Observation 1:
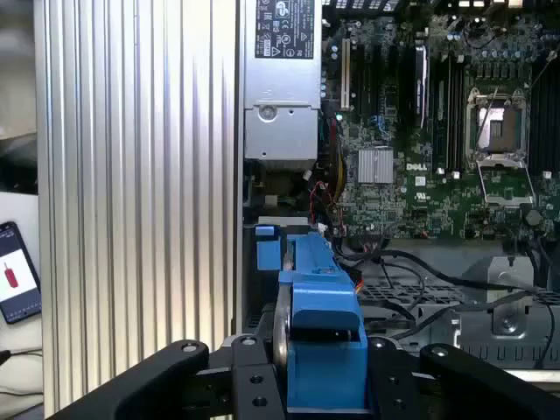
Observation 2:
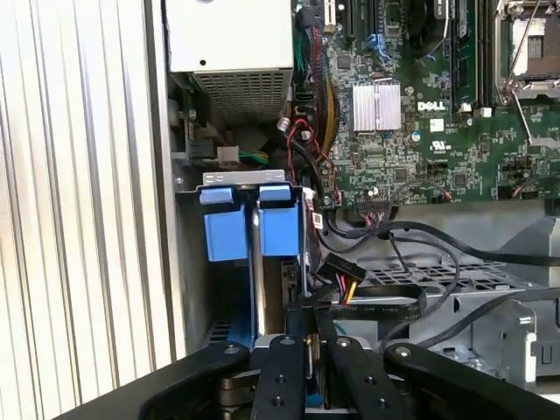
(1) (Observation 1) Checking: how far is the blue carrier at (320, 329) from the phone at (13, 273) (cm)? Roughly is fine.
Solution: Just about 63 cm.
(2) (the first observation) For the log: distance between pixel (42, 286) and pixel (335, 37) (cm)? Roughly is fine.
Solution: It comes to 51 cm.
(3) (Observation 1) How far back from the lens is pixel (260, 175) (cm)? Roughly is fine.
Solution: Around 35 cm.
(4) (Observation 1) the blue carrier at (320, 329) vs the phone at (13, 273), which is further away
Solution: I'd go with the phone.
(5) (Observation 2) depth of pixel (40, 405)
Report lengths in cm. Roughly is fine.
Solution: It's roughly 34 cm from the lens.
